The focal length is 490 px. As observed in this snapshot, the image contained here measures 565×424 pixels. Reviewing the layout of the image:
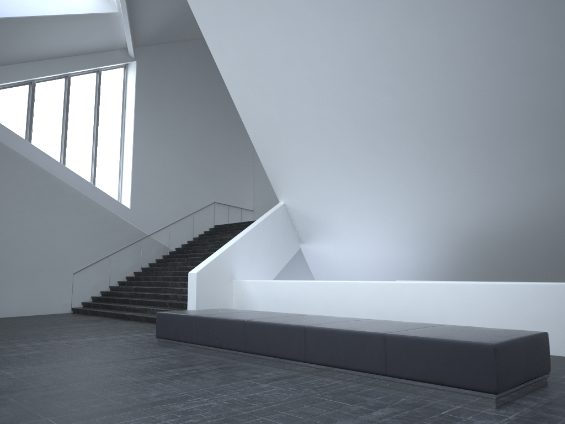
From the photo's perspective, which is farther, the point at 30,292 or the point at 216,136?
the point at 216,136

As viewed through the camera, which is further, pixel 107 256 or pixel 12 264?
pixel 107 256

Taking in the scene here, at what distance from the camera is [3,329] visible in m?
10.8

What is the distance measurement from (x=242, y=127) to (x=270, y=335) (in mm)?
20170

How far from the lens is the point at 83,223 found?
16584 mm

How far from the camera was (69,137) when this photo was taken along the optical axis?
55.9 feet

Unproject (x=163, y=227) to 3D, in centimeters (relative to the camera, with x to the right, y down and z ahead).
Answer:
(-485, 64, 1994)

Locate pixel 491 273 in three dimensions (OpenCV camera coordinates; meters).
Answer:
(5.35, 1.56, 12.54)

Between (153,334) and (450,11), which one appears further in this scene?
(153,334)

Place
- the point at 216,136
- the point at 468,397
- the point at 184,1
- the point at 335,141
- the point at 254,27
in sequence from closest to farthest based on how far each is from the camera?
the point at 468,397 < the point at 254,27 < the point at 335,141 < the point at 184,1 < the point at 216,136

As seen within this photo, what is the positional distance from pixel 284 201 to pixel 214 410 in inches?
498

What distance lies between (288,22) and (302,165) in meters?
4.77

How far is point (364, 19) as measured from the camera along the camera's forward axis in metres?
9.10

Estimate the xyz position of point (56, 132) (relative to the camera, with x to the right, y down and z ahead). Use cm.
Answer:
(-766, -268, 1659)

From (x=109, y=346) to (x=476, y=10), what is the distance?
807 centimetres

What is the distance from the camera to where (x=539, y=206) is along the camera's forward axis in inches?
389

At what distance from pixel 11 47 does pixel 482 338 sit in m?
14.6

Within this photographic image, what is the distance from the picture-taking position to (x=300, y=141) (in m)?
13.4

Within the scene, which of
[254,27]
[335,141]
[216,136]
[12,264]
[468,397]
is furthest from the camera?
[216,136]

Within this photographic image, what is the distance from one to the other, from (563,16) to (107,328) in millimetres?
10523

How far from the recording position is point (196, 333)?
7.53 metres

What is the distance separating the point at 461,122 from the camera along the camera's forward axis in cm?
950

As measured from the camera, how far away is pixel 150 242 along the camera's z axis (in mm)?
19243
